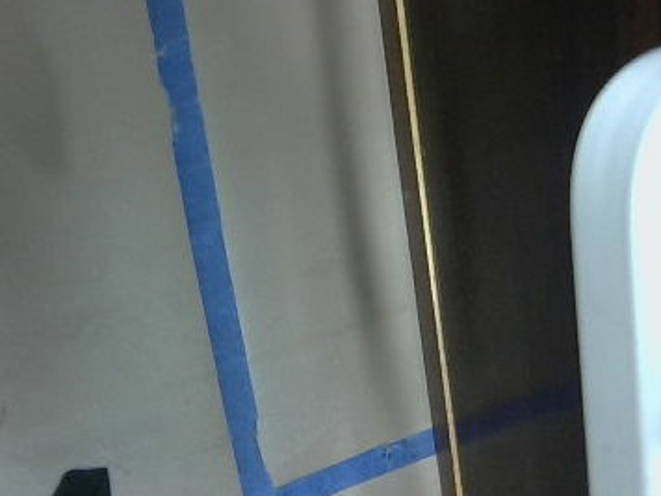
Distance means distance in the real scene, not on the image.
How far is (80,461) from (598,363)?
0.171 m

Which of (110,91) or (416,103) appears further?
(416,103)

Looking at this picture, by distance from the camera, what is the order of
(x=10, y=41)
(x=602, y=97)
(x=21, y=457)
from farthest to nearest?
1. (x=21, y=457)
2. (x=10, y=41)
3. (x=602, y=97)

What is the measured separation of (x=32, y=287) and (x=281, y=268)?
0.073m

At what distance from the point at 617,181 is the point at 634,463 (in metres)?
0.042

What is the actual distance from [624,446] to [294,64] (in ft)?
0.506

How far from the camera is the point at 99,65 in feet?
0.748

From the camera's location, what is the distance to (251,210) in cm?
25.5

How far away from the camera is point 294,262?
265mm

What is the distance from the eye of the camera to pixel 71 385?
0.809 ft

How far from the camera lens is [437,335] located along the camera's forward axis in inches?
11.14

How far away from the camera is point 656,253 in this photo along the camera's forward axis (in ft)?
0.403

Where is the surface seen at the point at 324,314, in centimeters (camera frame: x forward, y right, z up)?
(27.3, -0.2, -2.1)

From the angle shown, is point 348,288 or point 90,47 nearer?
point 90,47

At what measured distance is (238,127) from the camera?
24.8 centimetres

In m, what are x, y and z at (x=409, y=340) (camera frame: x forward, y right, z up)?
(0.288, 0.026, -0.030)

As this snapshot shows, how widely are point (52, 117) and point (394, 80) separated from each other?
102mm

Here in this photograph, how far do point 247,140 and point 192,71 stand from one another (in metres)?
0.026

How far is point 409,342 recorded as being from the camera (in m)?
0.288

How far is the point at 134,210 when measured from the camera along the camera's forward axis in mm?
241

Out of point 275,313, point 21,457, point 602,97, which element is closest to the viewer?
point 602,97

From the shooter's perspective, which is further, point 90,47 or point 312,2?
point 312,2

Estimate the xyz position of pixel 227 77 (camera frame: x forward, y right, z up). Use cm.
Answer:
(24.3, -3.0, 4.9)
